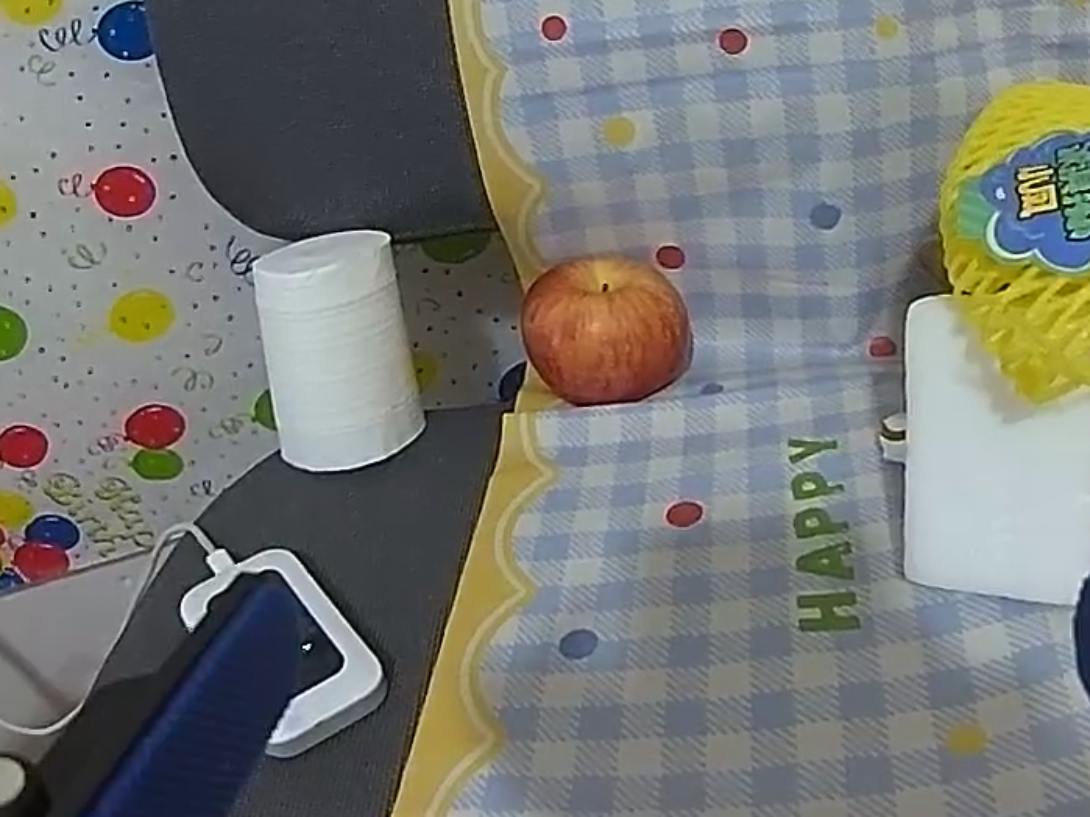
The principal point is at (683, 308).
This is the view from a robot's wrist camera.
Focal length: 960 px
### Please provide the camera-relative position of the paper roll as an (x, y, z) triple in mm, using the convention x right, y down, z forward.
(-165, 14, 428)

### Please state where the apple is relative to the camera as three numbers (x, y, z) in mm, using axes x right, y down, z forward.
(-38, 5, 452)

